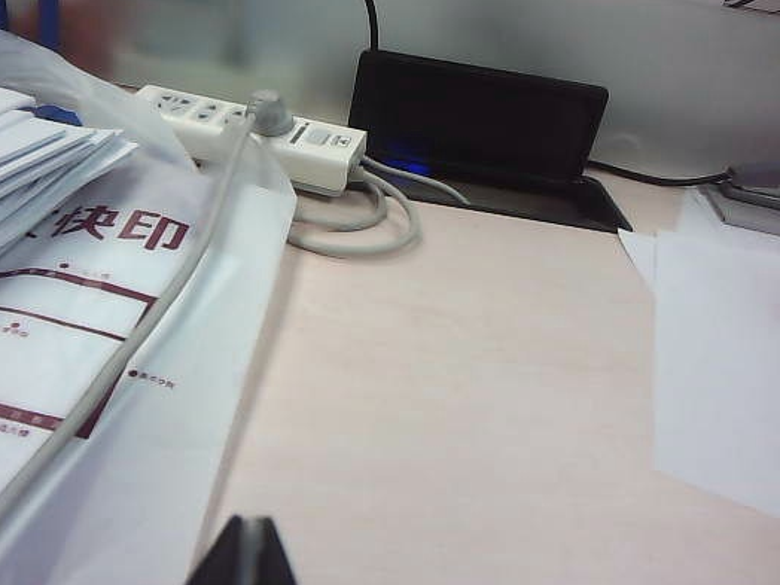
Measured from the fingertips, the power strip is 0.431 m away.
